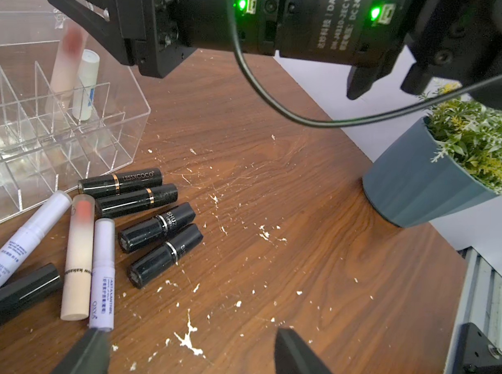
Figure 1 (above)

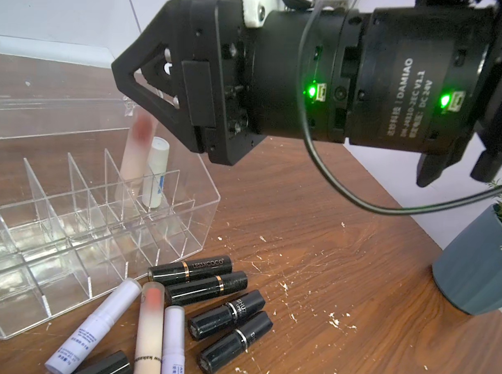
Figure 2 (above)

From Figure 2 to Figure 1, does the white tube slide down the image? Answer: No.
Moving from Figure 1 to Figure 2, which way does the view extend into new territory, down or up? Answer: Up.
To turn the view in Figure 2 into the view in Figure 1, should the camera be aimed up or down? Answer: Down.
